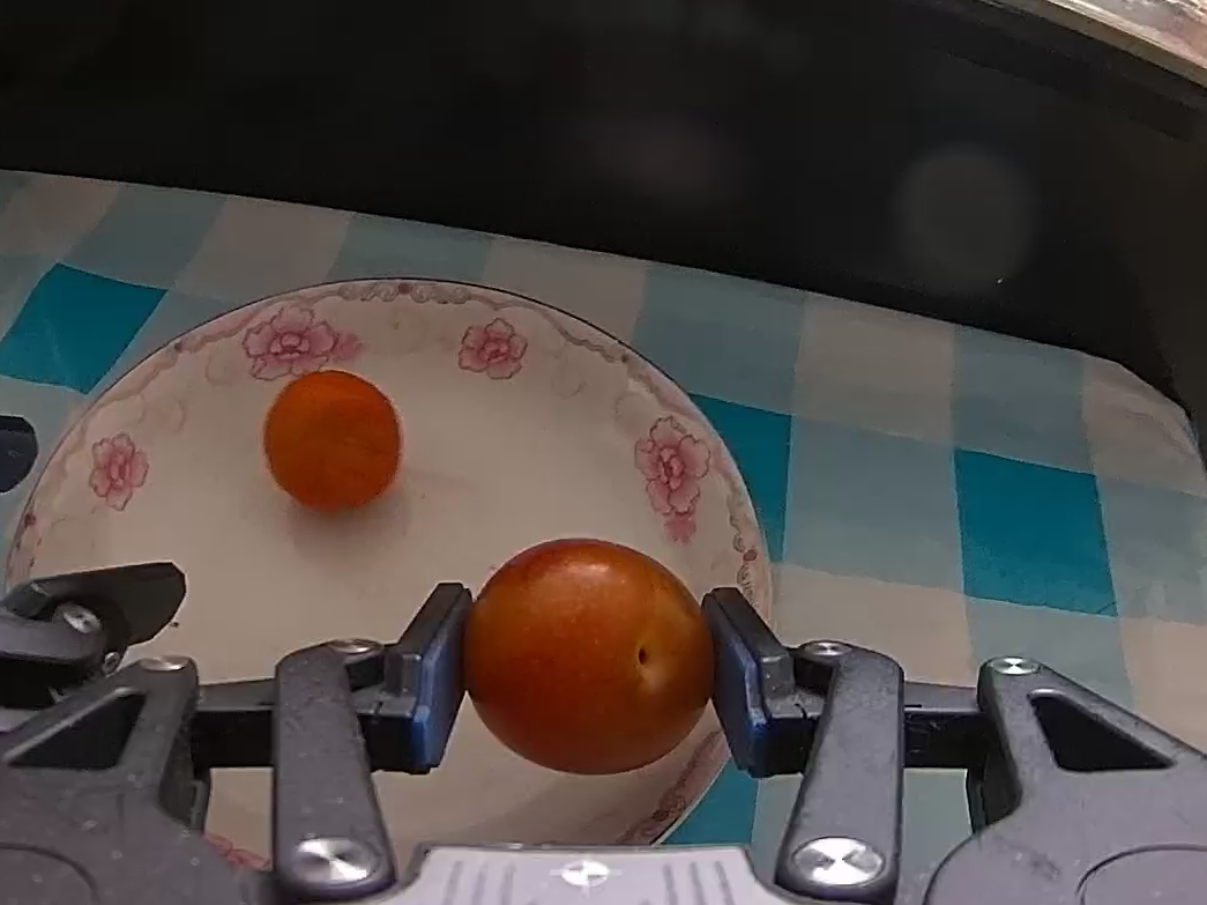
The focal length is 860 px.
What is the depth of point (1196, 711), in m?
0.204
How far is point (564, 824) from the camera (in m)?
0.167
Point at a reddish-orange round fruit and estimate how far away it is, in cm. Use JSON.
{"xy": [588, 654], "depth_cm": 11.7}
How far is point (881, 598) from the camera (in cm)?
23.1
